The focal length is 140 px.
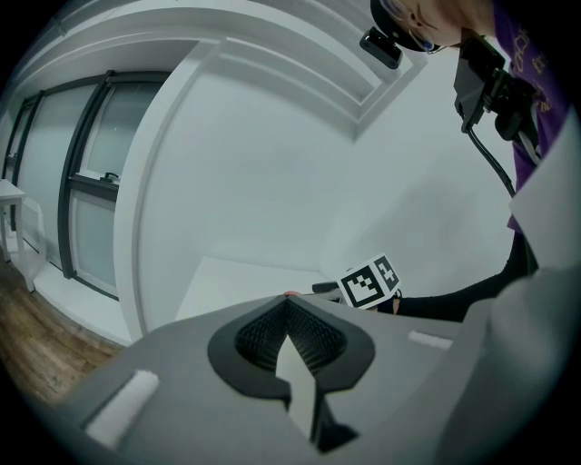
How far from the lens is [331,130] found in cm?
64.4

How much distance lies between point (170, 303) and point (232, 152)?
0.760 metres

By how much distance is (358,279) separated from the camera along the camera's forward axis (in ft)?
0.640

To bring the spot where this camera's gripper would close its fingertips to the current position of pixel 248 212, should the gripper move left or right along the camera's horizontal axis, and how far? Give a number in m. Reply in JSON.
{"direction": "left", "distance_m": 0.187}

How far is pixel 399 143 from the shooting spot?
466mm

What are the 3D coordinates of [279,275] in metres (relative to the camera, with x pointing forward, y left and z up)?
(0.566, 0.046, -0.192)

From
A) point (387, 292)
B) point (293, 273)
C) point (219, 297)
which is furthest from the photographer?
point (293, 273)

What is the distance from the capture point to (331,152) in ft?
2.190

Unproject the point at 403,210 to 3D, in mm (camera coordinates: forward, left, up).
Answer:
(437, -438, 79)

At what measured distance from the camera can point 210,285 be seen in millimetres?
351

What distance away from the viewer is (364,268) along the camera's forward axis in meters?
0.193

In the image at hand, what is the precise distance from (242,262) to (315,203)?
1.486ft

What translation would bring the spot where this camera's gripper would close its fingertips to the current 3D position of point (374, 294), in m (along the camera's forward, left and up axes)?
(0.061, -0.115, -0.040)

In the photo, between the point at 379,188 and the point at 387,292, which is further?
the point at 379,188

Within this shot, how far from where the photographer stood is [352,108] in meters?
0.670

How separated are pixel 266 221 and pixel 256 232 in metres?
0.069

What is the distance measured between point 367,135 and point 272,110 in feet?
1.811

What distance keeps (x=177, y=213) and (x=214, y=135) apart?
35.6 centimetres

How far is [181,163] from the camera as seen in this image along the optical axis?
0.433 meters

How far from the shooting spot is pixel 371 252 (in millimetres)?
525

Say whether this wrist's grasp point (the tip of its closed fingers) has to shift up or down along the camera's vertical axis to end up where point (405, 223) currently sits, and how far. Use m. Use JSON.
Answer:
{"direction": "up", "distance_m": 0.079}

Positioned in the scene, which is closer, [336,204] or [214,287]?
[214,287]

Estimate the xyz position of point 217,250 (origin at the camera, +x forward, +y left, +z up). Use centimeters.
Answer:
(54.8, 31.3, -8.4)

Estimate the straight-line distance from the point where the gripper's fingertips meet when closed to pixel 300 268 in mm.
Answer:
625

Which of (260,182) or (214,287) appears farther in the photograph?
(260,182)

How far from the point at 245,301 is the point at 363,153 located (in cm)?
88.8

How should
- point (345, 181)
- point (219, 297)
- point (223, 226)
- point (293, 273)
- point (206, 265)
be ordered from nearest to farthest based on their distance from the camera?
point (219, 297), point (206, 265), point (223, 226), point (293, 273), point (345, 181)
